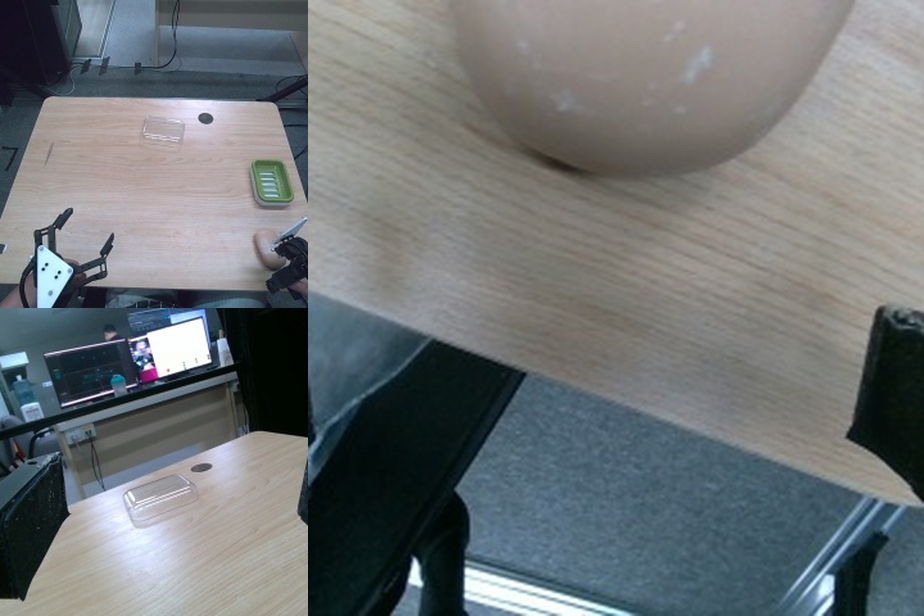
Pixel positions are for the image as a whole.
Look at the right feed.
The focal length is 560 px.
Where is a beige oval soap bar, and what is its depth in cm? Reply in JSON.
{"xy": [650, 78], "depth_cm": 7.2}
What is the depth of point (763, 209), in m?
0.105
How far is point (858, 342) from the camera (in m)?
0.115
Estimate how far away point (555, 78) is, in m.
0.073
